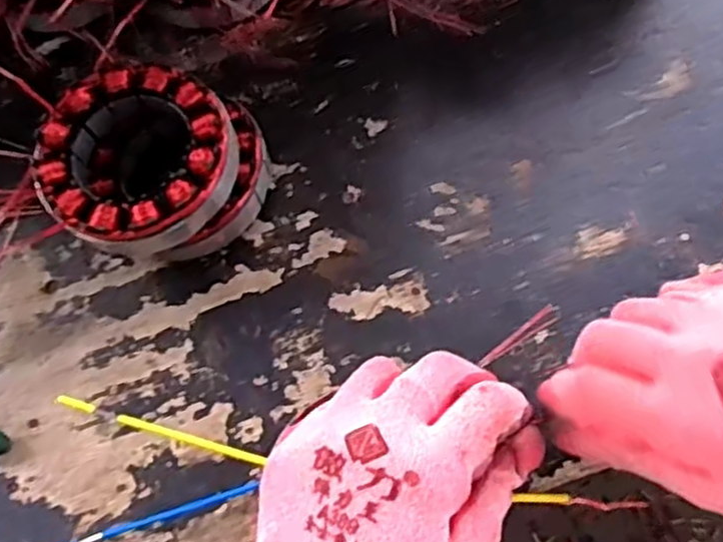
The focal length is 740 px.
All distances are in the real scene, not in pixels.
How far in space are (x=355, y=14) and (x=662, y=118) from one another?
177mm

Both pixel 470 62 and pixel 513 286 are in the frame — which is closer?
pixel 513 286

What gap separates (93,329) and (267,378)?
3.58 inches

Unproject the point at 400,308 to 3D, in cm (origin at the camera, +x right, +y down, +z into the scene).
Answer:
(1.9, 1.6, 35.3)

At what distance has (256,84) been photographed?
40.0 cm

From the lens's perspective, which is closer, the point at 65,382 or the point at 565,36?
the point at 65,382

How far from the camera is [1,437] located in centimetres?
34.6

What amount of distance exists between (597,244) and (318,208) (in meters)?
0.139

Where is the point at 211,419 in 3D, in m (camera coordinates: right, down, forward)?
(-0.067, 0.065, 0.344)

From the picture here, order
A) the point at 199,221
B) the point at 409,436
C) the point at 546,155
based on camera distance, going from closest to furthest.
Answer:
the point at 409,436, the point at 199,221, the point at 546,155

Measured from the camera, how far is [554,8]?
0.403 metres

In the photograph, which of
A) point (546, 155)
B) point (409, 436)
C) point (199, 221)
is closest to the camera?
point (409, 436)

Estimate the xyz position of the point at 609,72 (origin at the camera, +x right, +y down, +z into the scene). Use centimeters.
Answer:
(13.5, -10.9, 38.7)

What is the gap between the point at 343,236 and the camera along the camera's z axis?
370mm

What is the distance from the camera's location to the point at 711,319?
0.244m

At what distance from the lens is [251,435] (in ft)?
1.115

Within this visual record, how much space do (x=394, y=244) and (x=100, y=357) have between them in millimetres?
150

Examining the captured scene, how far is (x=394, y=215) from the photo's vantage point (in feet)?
1.215

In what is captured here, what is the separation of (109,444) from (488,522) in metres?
0.177

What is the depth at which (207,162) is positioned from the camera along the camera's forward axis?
0.321m

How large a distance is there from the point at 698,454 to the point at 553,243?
145 mm

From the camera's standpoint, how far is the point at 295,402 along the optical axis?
34.4cm

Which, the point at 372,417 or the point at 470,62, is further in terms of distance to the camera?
the point at 470,62
